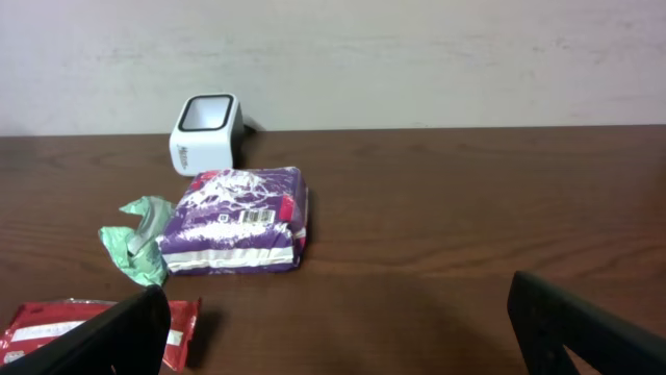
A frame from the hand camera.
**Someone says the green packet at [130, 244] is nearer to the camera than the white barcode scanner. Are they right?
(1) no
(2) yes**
(2)

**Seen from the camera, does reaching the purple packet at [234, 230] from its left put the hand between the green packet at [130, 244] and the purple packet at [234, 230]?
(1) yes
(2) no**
(1)

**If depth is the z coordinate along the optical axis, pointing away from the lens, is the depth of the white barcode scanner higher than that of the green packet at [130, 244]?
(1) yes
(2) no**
(1)

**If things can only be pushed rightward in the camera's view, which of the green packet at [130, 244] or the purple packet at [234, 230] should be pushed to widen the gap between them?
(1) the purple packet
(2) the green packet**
(1)

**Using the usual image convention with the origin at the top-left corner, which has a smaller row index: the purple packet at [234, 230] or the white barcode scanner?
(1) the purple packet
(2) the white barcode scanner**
(2)

